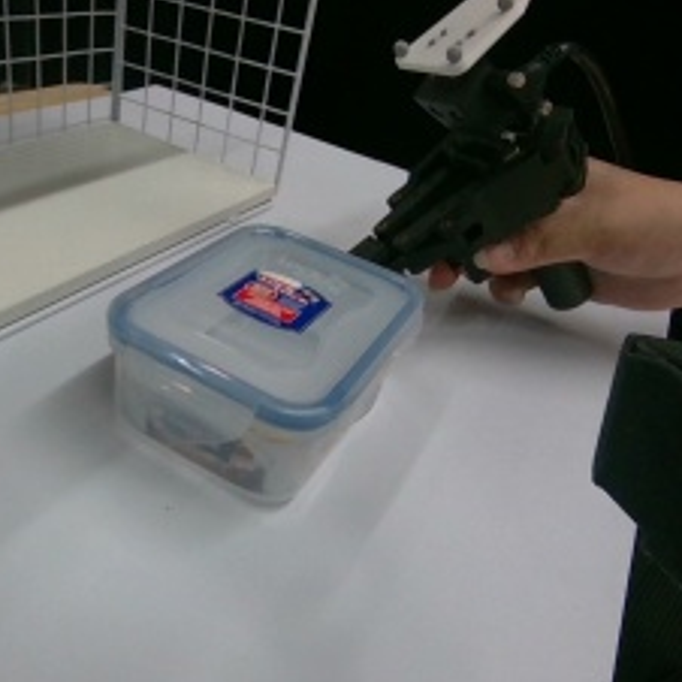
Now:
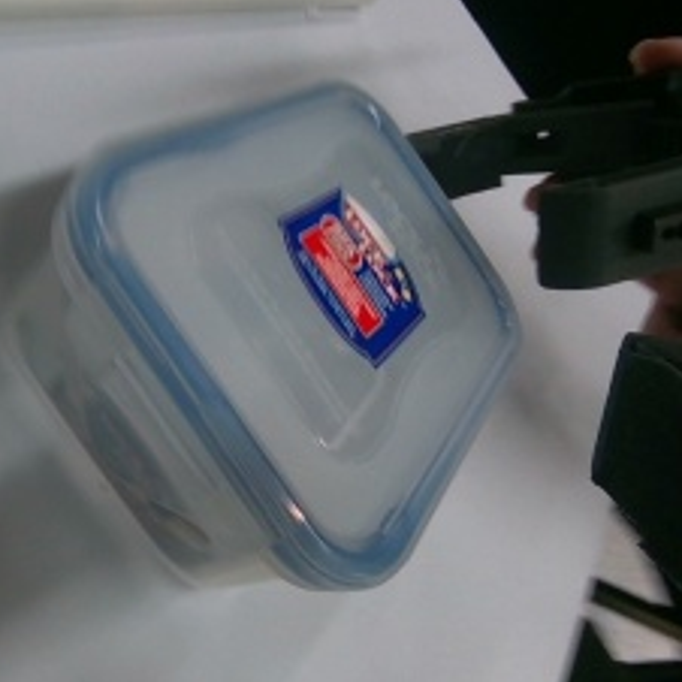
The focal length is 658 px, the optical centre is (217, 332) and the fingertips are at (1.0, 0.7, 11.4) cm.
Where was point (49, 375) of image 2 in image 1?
[144, 422]
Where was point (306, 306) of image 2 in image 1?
[245, 320]
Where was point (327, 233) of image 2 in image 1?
[251, 289]
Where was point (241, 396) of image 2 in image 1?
[214, 358]
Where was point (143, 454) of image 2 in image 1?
[186, 416]
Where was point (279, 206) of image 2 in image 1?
[218, 288]
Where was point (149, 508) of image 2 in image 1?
[219, 461]
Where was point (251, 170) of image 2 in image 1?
[196, 278]
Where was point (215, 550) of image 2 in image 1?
[258, 459]
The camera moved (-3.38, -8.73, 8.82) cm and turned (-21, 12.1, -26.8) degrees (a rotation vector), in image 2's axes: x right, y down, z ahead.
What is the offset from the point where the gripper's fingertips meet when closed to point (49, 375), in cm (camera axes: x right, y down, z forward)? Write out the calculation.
In image 1: (144, 422)
Lens distortion: small
Without the rotation = (144, 422) rotated by (21, -12.1, 26.8) degrees = (20, 103)
Parallax in y = 103 - 375 = -272 px
Pixels from centre = 103 - 332 = -229 px
Depth = (focal length * move down - pixels from centre * move ahead) / parallax = (658 * (-8.73) - (-229) * 8.82) / (-272) = (-5744.34 - (-2019.78)) / (-272) = -3724.56 / (-272) = 13.7 cm
Right of the camera = (x - centre x) * depth / focal length = (49 - 217) * 13.7 / 658 = -3.5 cm
Down from the camera = (y - centre y) * depth / focal length = (375 - 332) * 13.7 / 658 = 0.9 cm
Offset = (right, down, depth) - fingertips = (-3.5, 0.9, 13.7) - (1.0, 0.7, 11.4) = (-4.5, 0.2, 2.3) cm
Would closing now pinch that exact spot? no
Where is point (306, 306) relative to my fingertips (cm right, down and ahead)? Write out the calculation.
In image 1: (245, 320)
Lens distortion: small
Without the rotation = (245, 320) rotated by (21, -12.1, 26.8) degrees = (168, 54)
Parallax in y = 54 - 306 = -252 px
Pixels from centre = 54 - 332 = -278 px
Depth = (focal length * move down - pixels from centre * move ahead) / parallax = (658 * (-8.73) - (-278) * 8.82) / (-252) = (-5744.34 - (-2451.96)) / (-252) = -3292.38 / (-252) = 13.1 cm
Right of the camera = (x - centre x) * depth / focal length = (306 - 217) * 13.1 / 658 = 1.8 cm
Down from the camera = (y - centre y) * depth / focal length = (306 - 332) * 13.1 / 658 = -0.5 cm
Offset = (right, down, depth) - fingertips = (1.8, -0.5, 13.1) - (1.0, 0.7, 11.4) = (0.8, -1.2, 1.7) cm
Would closing now pinch that exact spot? no
